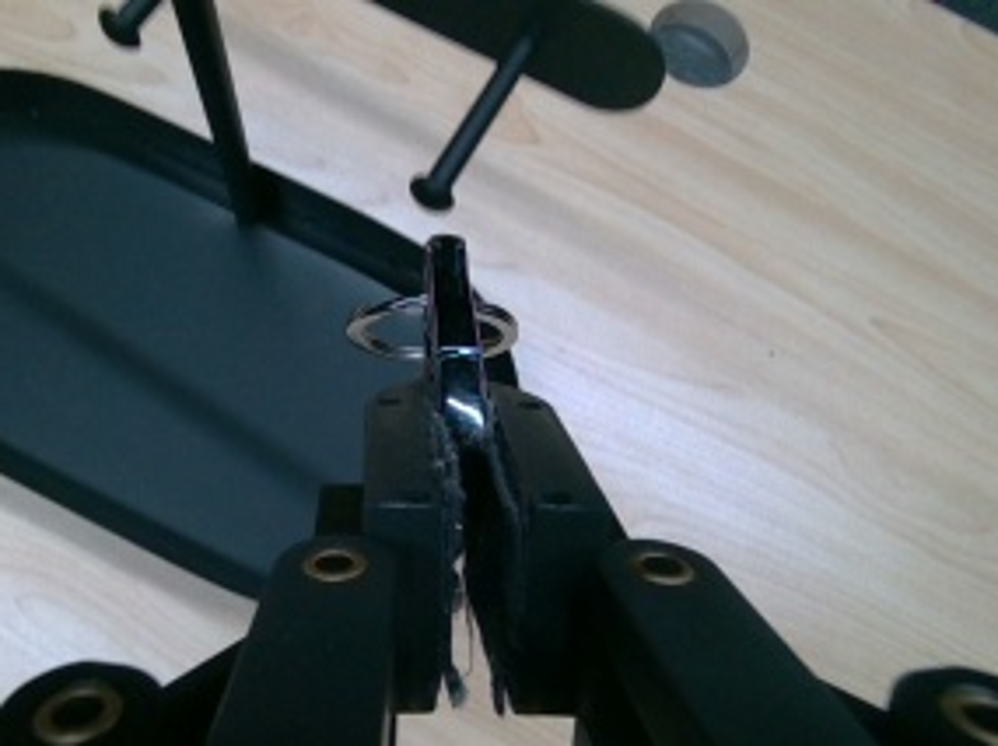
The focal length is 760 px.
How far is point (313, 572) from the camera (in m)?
0.073
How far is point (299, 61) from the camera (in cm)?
35.2
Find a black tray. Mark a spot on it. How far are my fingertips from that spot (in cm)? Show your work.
Where the fingertips would meet: pixel (451, 464), depth ≈ 11.2 cm
Black tray: pixel (89, 327), depth ≈ 31.9 cm
Ahead = object depth - fingertip depth = 31.9 - 11.2 = 20.7 cm
Right of the fingertips ≈ -13.5 cm
Down from the fingertips ≈ -4.5 cm
Distance = sqrt(ahead^2 + right^2 + down^2) = sqrt(20.7^2 + (-13.5)^2 + (-4.5)^2) = 25.1 cm
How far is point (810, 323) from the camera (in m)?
0.336
